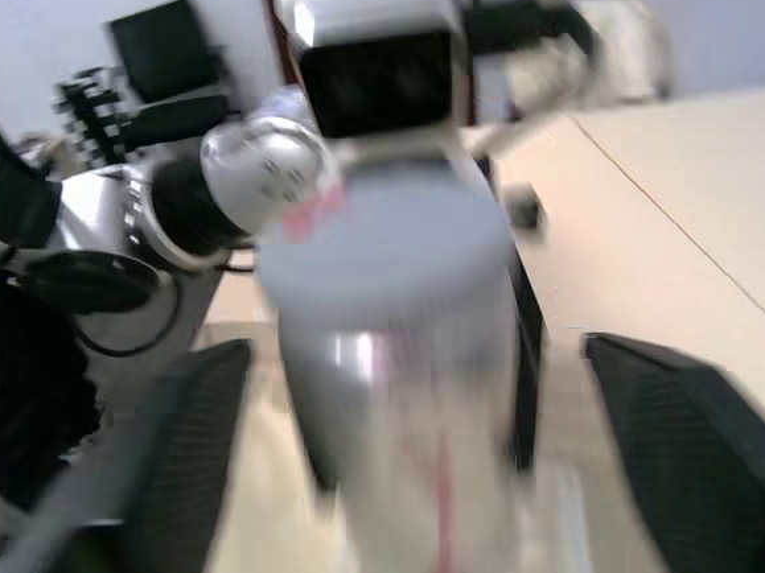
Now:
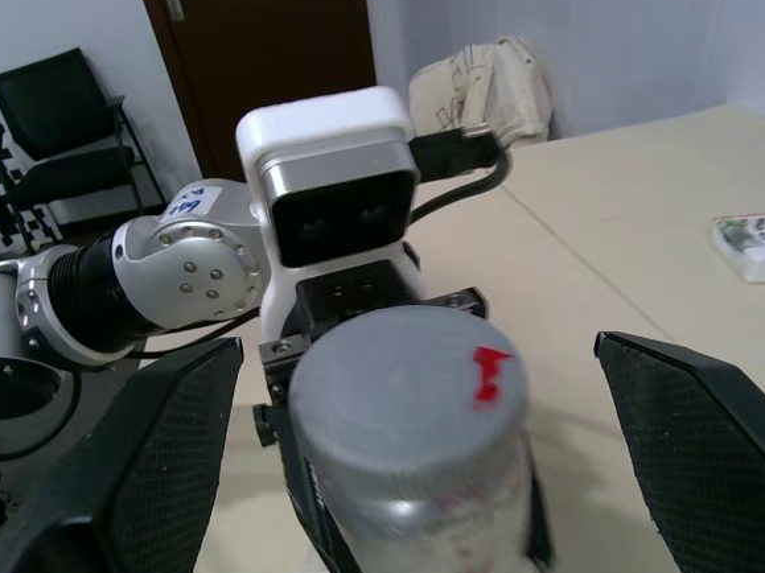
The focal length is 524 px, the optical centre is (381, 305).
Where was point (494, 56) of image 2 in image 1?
[607, 12]
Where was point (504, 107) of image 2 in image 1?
[610, 69]
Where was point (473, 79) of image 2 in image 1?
hidden
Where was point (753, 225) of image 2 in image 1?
out of view
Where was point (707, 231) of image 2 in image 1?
out of view
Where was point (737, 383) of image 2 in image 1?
on the gripper
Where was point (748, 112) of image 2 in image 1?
out of view
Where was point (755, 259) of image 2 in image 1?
out of view
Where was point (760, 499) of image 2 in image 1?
on the gripper
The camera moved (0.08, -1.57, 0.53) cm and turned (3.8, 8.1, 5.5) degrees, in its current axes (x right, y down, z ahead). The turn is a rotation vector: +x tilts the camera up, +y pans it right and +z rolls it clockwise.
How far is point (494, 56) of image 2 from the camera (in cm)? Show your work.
Match in image 1: (607, 12)
Lens distortion: small
Corrected for the turn = (607, 12) rotated by (-3.8, -8.1, -5.5) degrees = (493, 53)
Parallax in y = 53 - 56 = -3 px, too small to triangulate
Estimated depth ~ 121.4 cm
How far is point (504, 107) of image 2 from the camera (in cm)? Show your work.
Match in image 1: (610, 69)
Lens distortion: small
Corrected for the turn = (610, 69) rotated by (-3.8, -8.1, -5.5) degrees = (502, 103)
Parallax in y = 103 - 107 = -4 px, too small to triangulate
Estimated depth ~ 121.0 cm
